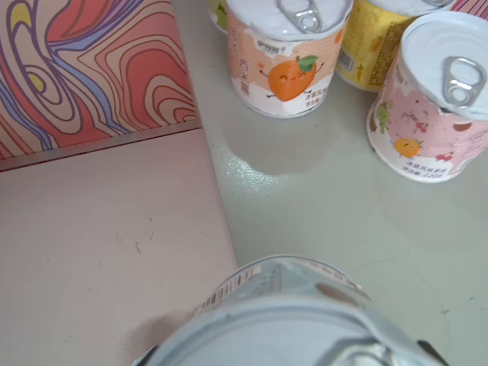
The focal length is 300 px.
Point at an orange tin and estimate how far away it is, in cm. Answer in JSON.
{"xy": [286, 42], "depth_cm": 16.5}
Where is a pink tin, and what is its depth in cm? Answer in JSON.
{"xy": [444, 103], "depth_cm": 15.1}
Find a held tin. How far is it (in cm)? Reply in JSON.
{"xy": [283, 349], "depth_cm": 6.0}
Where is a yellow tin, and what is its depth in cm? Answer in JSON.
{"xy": [378, 29], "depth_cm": 19.3}
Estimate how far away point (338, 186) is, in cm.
19.7
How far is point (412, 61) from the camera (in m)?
0.165
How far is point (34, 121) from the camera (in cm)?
54.5
